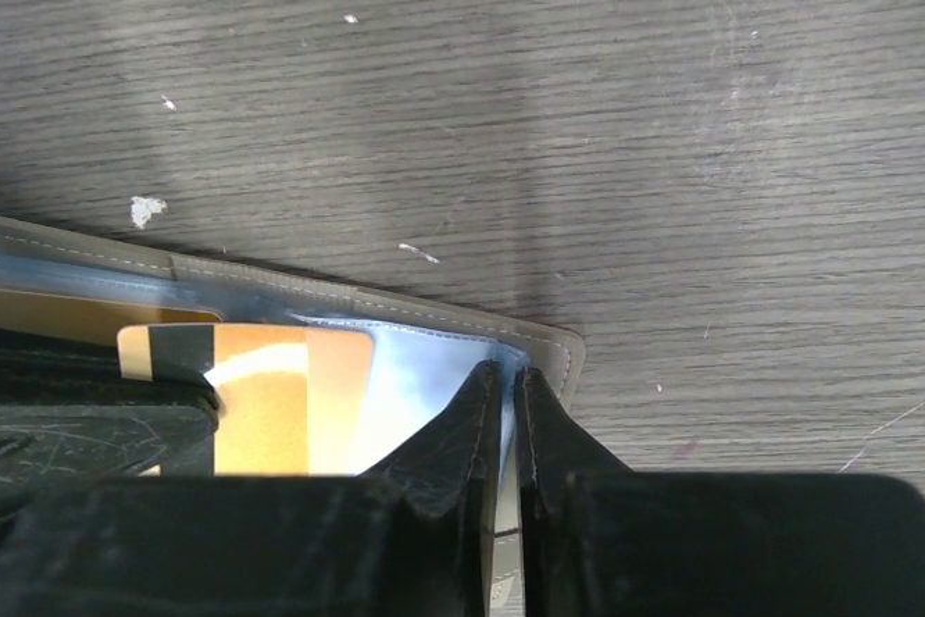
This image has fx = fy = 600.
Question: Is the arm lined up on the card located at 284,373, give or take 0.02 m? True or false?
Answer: False

